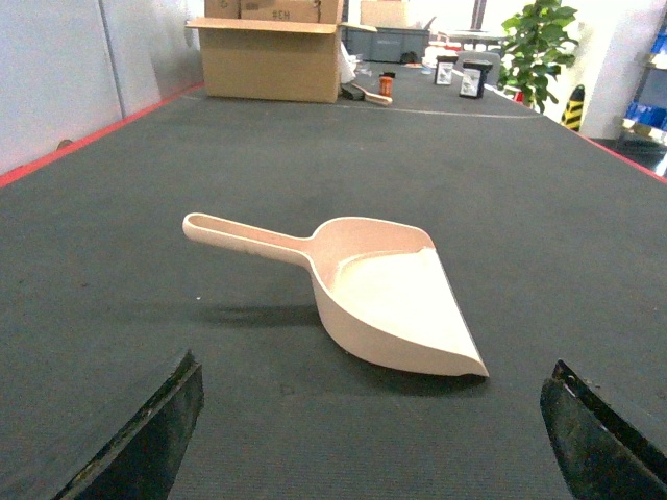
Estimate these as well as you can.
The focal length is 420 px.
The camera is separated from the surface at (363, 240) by 20.4 in.
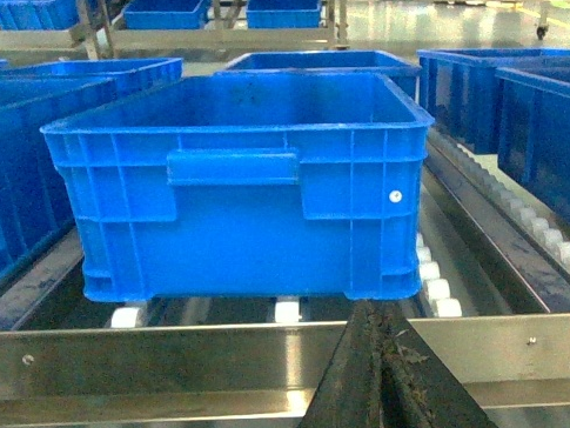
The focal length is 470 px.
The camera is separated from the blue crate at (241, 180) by 14.7 in.
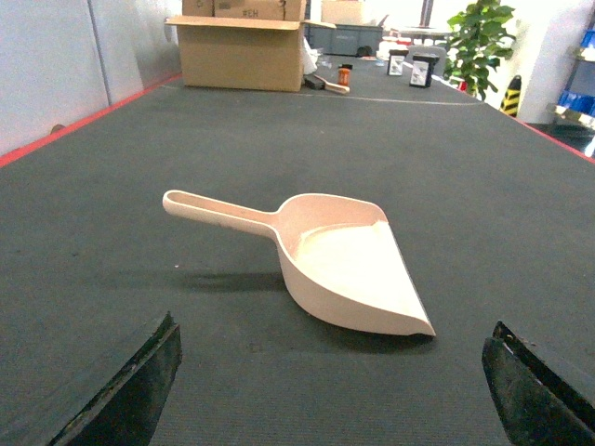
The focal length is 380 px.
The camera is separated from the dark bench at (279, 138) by 37.1 in.
